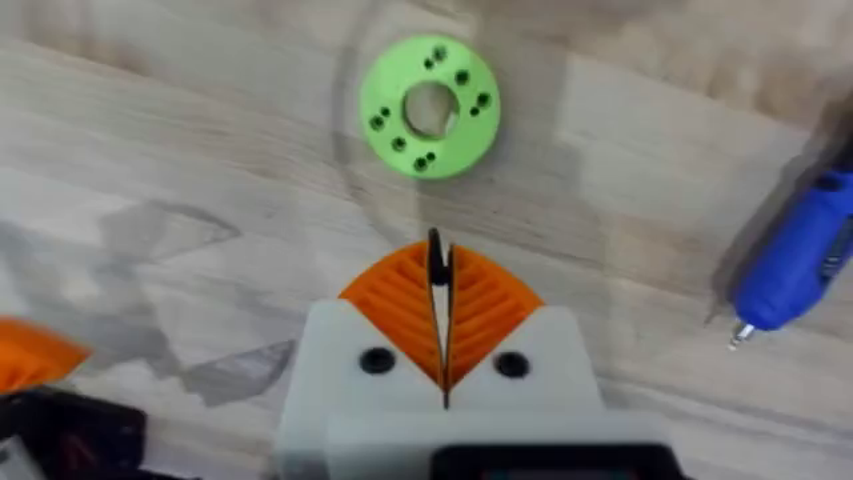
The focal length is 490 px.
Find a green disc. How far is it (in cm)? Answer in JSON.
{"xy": [428, 59], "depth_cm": 30.0}
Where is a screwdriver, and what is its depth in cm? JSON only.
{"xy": [804, 255], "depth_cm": 32.4}
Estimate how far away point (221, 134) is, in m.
0.339
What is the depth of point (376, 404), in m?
0.117
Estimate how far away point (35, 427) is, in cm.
40.7
